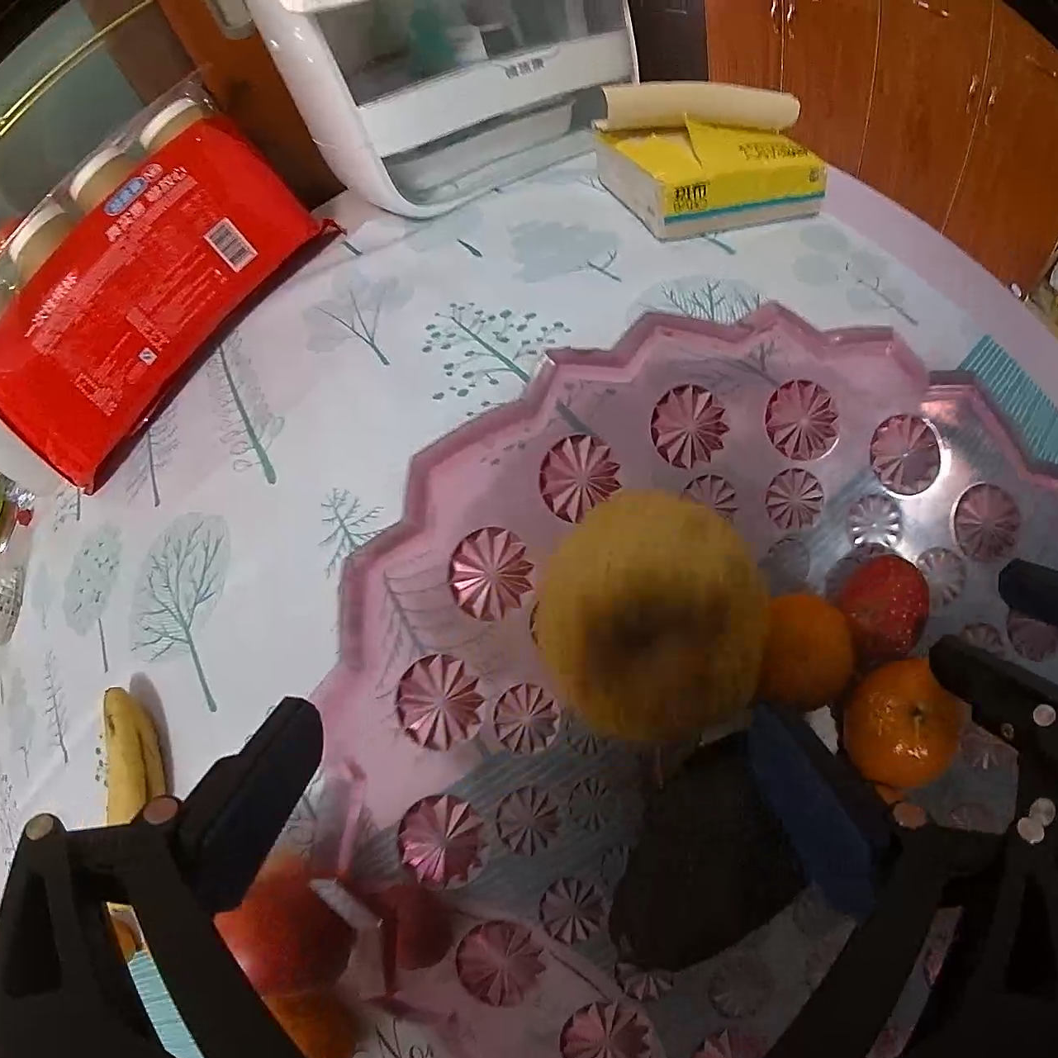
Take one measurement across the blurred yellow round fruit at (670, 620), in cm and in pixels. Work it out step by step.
Physical span ≈ 6.2 cm
Endpoints: (536, 599), (764, 635)
Apparent span = √((764 − 536)² + (635 − 599)²) = 231 px
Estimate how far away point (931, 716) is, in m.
0.115
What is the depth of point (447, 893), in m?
0.122
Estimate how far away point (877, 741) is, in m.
0.124
